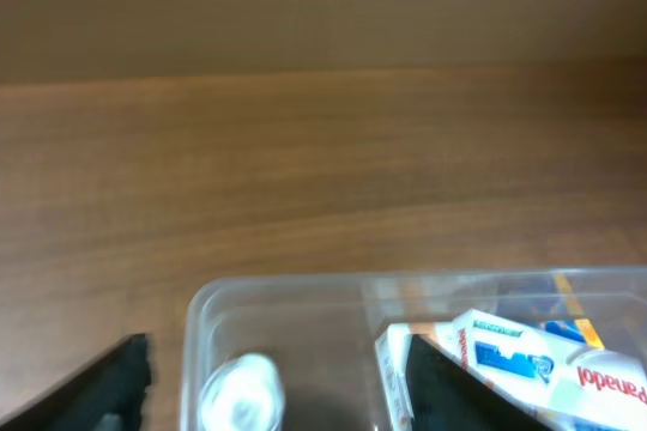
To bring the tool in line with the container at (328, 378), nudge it right.
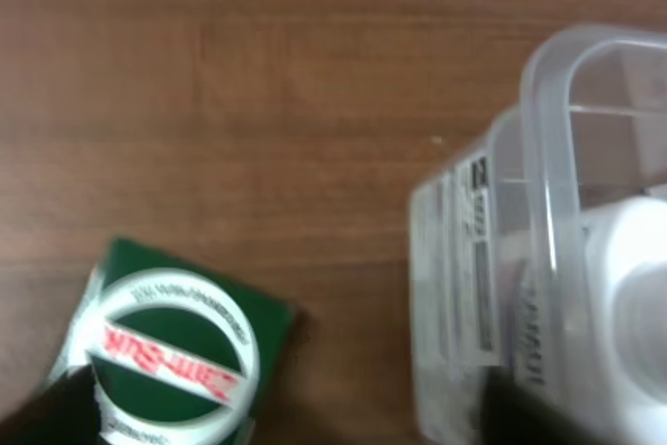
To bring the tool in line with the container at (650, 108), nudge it right.
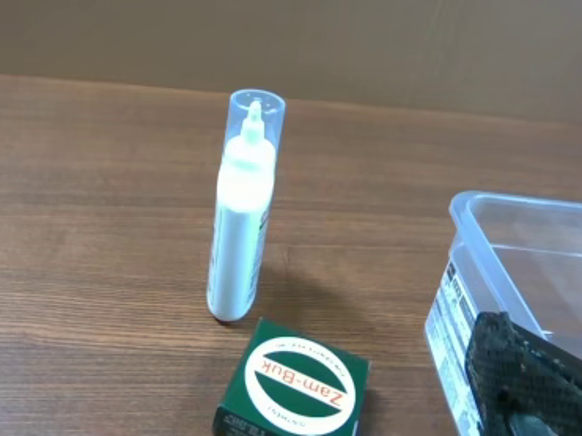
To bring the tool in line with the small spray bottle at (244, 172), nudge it right.
